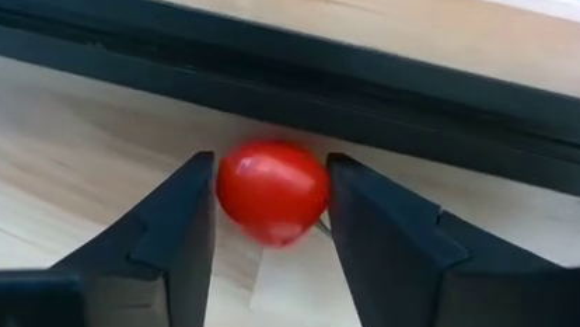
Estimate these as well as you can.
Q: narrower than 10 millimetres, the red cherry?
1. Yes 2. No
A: 2
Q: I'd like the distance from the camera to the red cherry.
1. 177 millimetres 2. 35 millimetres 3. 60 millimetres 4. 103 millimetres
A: 4
